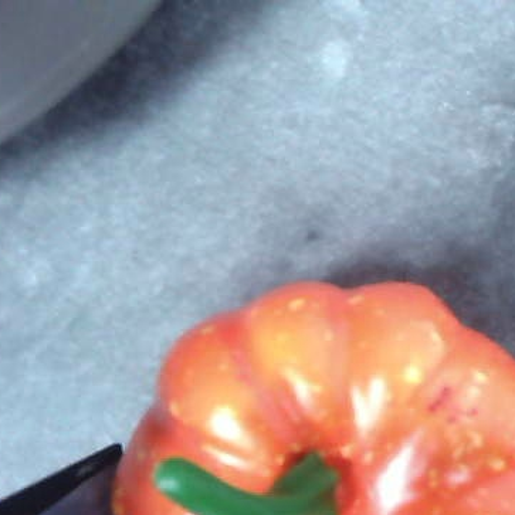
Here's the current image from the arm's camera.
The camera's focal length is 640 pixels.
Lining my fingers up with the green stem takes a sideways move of 0.014 metres left.
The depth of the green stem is 0.085 metres.
